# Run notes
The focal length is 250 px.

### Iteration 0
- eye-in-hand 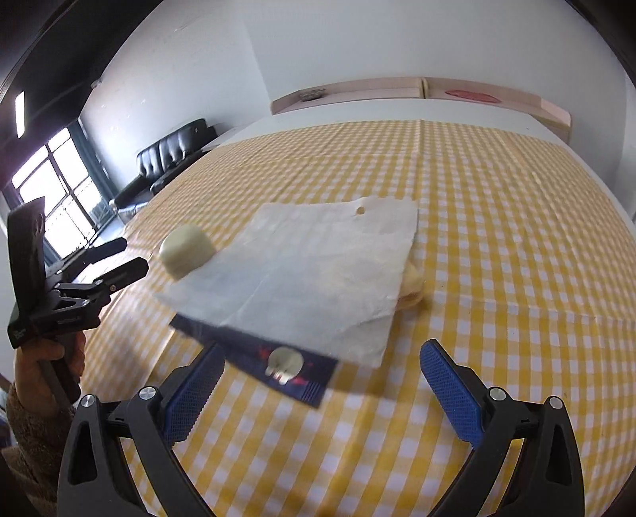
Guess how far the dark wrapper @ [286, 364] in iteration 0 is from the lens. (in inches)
Roughly 6.5 inches


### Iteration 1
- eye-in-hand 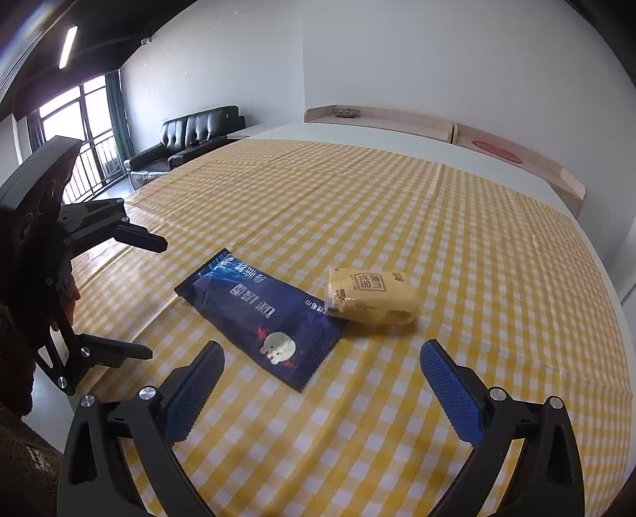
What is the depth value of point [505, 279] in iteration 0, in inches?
Roughly 6.6 inches

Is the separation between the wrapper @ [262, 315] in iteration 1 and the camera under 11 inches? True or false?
True

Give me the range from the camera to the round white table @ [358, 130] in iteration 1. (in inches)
Roughly 33.1 inches

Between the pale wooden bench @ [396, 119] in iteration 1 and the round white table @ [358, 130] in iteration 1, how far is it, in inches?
Roughly 26.4 inches

